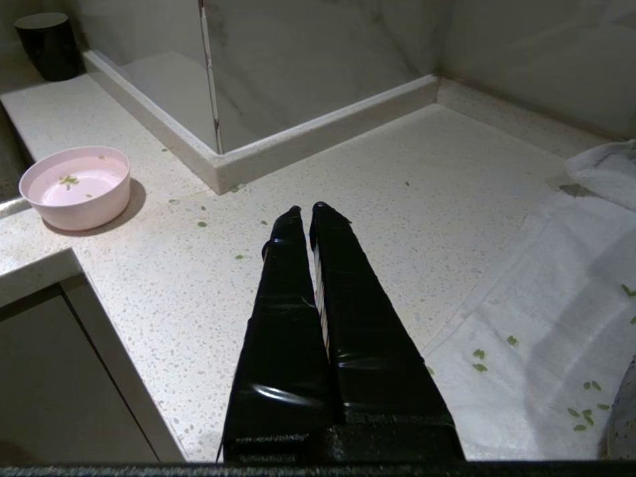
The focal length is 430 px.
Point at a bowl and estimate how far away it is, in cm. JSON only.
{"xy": [75, 185], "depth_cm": 51.9}
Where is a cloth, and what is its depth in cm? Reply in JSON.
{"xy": [531, 351], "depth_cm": 35.8}
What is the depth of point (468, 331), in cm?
37.5
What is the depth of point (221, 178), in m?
0.518
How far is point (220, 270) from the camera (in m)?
0.436
